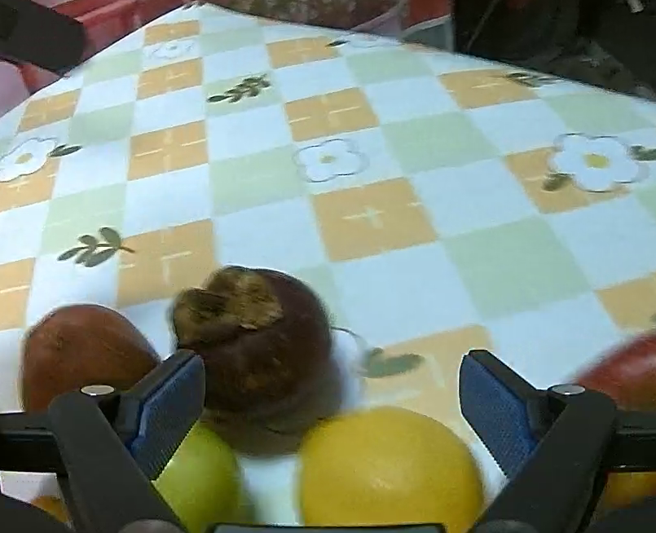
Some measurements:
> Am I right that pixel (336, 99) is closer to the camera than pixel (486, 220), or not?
nope
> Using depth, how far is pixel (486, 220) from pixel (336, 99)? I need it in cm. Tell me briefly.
Roughly 15.5 cm.
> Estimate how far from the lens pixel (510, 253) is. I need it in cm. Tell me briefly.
Maybe 27.7 cm.
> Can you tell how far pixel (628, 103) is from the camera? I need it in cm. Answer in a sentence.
I'd say 35.2 cm.
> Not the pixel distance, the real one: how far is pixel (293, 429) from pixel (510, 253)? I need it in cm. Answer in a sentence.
My estimate is 12.9 cm.
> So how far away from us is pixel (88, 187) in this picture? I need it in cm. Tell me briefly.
Estimated at 36.9 cm.
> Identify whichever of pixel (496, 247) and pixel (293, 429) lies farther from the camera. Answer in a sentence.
Pixel (496, 247) is further away.
